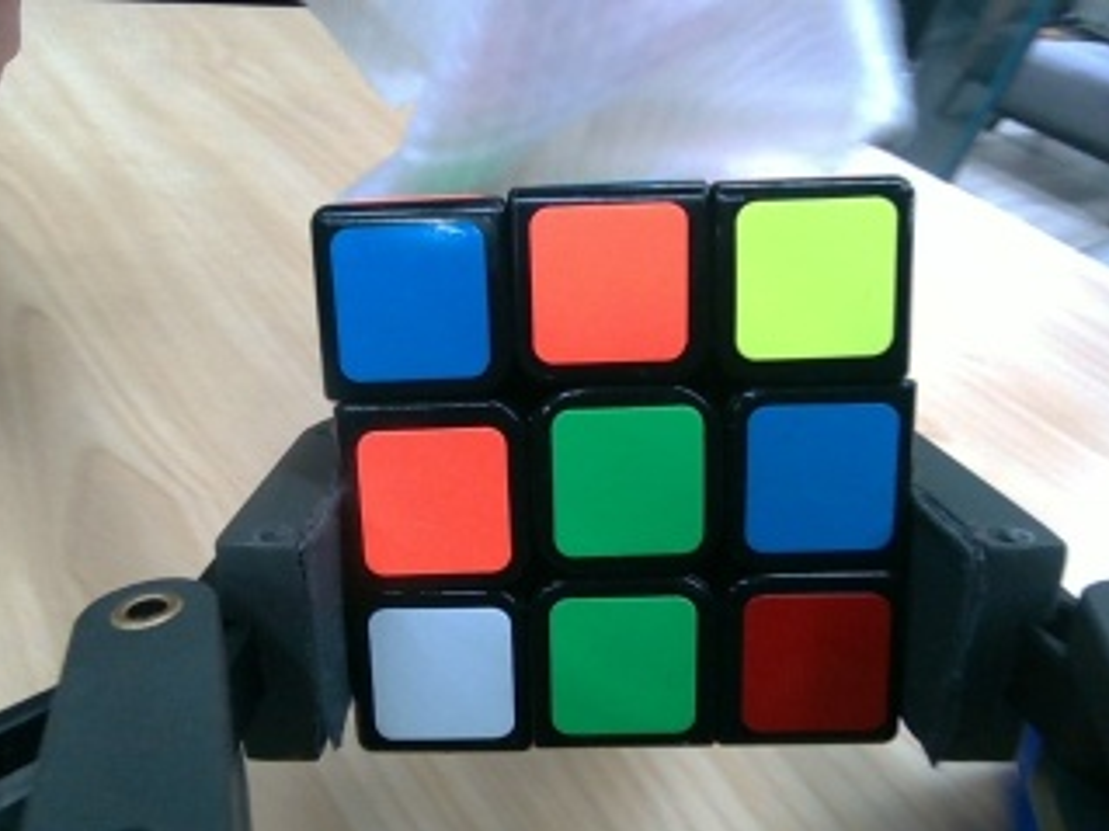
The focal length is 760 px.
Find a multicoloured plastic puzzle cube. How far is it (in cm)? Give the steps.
Position in the image: (617, 352)
Endpoints: (346, 469), (906, 458)
Size in the image = √((906 − 346)² + (469 − 458)²) = 560 px
Physical size ≈ 5.8 cm
Depth = focal length × physical size / size in the image = 760 × 5.8 / 560 = 7.9 cm
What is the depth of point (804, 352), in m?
0.076
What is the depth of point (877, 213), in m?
0.073
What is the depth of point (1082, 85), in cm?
249.1
